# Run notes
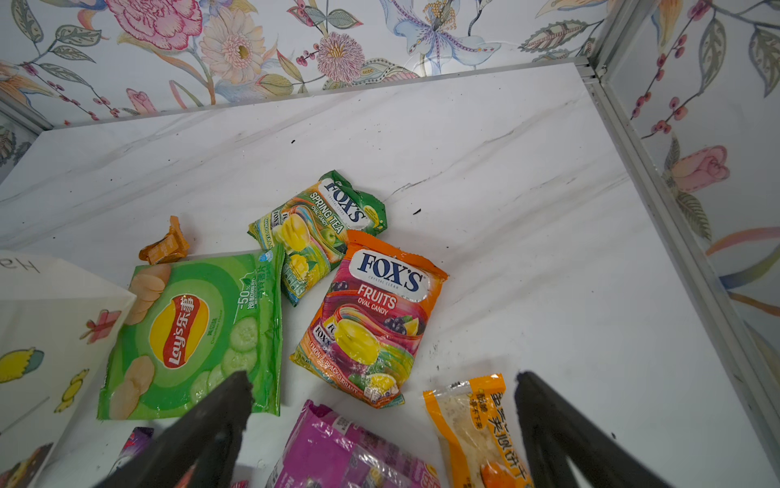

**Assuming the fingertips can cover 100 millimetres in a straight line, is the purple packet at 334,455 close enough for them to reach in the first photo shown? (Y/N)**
N

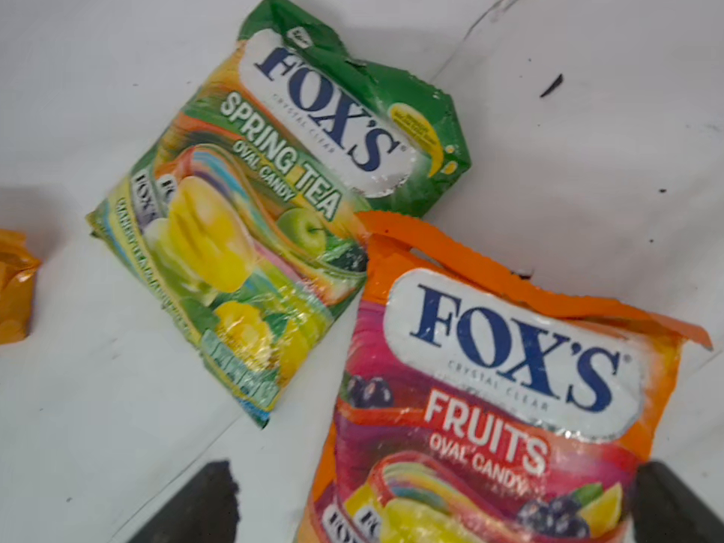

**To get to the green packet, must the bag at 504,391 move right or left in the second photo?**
left

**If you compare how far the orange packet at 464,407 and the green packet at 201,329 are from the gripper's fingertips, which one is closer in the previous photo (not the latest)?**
orange packet

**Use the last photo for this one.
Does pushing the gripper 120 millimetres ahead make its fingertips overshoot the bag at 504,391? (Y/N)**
Y

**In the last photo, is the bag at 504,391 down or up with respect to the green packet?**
down

